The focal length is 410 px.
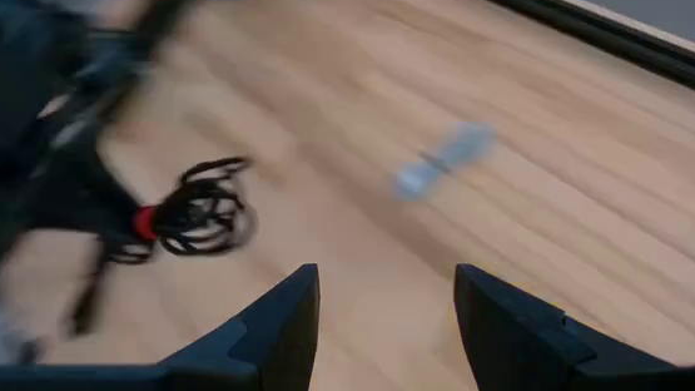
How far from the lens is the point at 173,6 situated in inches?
25.44

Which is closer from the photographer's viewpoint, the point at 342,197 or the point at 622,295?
the point at 622,295

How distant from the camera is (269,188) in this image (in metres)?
0.507

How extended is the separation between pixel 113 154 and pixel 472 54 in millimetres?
536

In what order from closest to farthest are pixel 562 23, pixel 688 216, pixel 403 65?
pixel 688 216 < pixel 562 23 < pixel 403 65

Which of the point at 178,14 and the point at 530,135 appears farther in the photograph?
the point at 178,14

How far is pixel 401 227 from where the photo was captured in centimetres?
43.5

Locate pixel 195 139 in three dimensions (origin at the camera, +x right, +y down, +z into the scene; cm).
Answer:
(-21.2, -7.7, 57.3)

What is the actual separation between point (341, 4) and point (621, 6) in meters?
0.323

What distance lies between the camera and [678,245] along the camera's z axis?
345 mm

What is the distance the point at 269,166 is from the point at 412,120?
186 millimetres

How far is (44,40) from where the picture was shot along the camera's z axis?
217 mm

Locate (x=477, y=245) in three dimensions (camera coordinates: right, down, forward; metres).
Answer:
(0.130, 0.050, 0.403)

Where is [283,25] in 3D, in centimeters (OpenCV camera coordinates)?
(-8.9, -23.5, 57.3)

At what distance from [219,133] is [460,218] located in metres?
0.342

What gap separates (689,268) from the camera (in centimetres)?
33.8

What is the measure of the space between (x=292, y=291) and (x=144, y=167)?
58.7cm

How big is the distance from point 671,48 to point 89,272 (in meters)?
0.741

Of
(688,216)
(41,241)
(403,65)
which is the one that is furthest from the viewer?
(41,241)

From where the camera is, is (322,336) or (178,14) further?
(178,14)

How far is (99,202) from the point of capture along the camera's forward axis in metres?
0.261

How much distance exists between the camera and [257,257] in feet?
1.599

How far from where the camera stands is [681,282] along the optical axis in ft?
1.105
